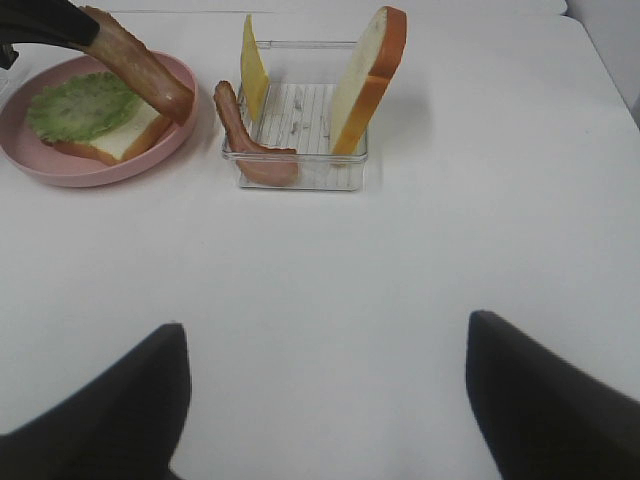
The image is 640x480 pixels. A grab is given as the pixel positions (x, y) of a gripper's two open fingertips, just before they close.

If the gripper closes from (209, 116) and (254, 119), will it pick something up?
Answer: Yes

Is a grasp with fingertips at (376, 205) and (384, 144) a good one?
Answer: No

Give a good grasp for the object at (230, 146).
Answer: [[287, 190], [297, 145]]

